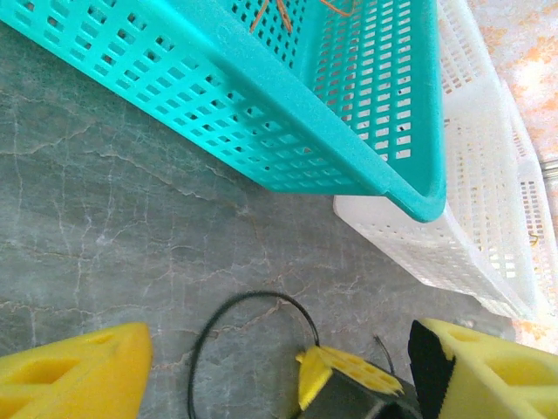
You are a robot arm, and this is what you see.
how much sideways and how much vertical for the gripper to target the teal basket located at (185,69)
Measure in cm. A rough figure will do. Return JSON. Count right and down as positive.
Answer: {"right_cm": -4, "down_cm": -6}
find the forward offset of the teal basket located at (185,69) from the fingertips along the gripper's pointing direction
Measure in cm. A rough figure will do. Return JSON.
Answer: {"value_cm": 7}
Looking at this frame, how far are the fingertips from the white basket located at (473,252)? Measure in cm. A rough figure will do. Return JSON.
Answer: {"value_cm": 20}
